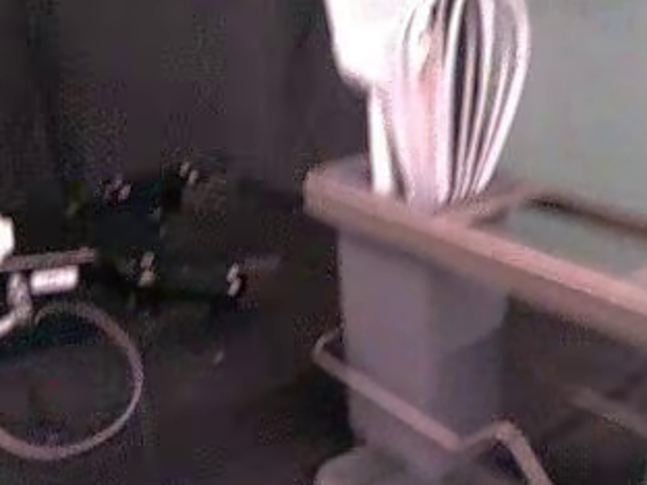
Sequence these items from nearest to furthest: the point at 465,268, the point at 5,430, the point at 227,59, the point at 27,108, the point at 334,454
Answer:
the point at 465,268 < the point at 334,454 < the point at 5,430 < the point at 27,108 < the point at 227,59

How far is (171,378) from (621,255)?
31.8cm

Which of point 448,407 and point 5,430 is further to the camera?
point 5,430

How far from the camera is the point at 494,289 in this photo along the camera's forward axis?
31.8 cm

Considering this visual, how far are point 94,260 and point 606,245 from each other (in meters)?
0.249

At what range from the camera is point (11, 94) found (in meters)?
0.798

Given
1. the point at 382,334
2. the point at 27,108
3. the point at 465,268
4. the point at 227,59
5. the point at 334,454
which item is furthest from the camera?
the point at 227,59

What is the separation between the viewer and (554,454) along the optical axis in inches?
16.29

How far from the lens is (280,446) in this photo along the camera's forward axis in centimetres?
42.5

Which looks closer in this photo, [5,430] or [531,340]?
[5,430]

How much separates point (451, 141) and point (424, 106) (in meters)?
0.017

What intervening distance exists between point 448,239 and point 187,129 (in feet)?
2.228

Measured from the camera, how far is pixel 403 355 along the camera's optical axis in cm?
32.6

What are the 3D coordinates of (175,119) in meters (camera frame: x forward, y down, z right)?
(0.902, -0.135, -0.162)

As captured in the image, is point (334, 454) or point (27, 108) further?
point (27, 108)

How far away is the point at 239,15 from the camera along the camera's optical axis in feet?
2.904

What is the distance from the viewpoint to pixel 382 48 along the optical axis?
0.302 metres

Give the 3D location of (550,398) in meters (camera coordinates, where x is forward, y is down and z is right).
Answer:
(0.464, 0.090, 0.130)

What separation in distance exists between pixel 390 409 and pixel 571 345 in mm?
222

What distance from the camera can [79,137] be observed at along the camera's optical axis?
0.867 metres

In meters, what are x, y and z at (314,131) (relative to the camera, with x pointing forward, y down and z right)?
(0.962, -0.129, -0.011)

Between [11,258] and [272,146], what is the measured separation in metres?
0.584

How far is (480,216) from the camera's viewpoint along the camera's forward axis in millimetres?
281
